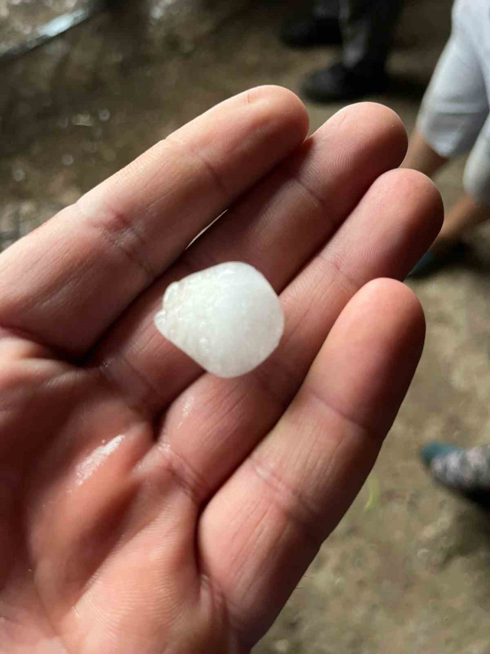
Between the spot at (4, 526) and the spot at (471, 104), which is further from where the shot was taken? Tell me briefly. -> The spot at (471, 104), by depth.
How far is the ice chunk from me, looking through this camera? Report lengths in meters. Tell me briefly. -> About 0.195 meters.
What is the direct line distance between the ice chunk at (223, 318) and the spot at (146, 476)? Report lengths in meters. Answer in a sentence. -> I'd say 0.040 meters.
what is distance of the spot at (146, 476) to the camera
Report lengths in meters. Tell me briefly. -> Looks like 0.184 meters.
